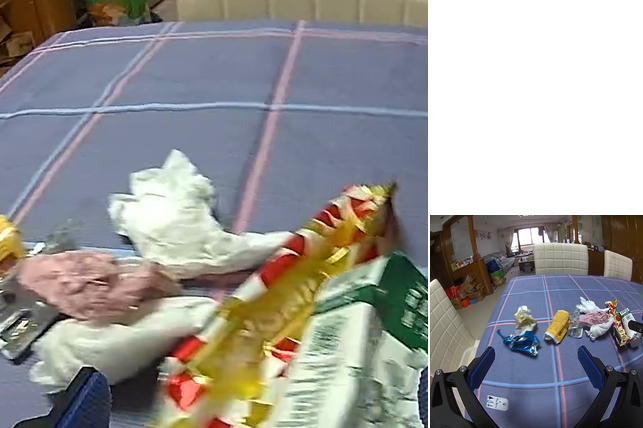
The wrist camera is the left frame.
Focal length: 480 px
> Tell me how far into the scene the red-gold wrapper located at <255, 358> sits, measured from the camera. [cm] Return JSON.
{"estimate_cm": 18.6}
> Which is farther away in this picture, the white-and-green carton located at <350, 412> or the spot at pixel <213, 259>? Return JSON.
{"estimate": "spot at pixel <213, 259>"}
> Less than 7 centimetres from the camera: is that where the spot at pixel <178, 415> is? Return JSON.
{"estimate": false}
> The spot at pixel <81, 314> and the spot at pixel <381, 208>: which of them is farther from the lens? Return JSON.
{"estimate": "spot at pixel <381, 208>"}
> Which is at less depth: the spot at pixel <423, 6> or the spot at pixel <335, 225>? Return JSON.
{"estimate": "spot at pixel <335, 225>"}
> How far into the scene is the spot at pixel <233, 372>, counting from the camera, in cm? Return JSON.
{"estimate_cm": 17.7}
